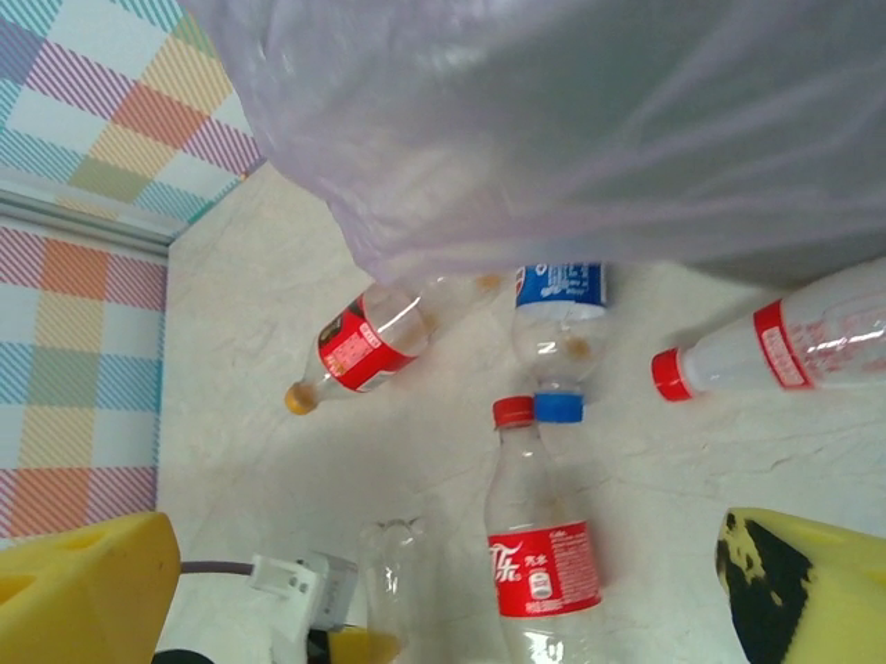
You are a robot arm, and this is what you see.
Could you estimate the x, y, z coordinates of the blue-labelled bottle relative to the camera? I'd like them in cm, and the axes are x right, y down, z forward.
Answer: (7.6, -2.2, 33.1)
